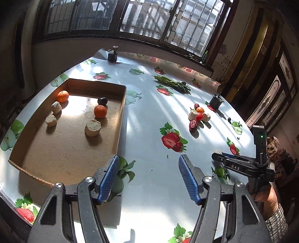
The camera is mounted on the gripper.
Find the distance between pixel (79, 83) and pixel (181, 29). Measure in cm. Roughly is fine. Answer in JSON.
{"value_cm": 142}
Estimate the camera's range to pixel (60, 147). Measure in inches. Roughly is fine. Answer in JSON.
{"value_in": 7}
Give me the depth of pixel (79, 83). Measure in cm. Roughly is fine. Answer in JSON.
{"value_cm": 29}
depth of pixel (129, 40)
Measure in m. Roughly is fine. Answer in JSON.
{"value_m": 1.01}
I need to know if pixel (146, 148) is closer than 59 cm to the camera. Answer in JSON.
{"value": true}
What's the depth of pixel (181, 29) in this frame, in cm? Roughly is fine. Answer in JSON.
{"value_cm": 101}
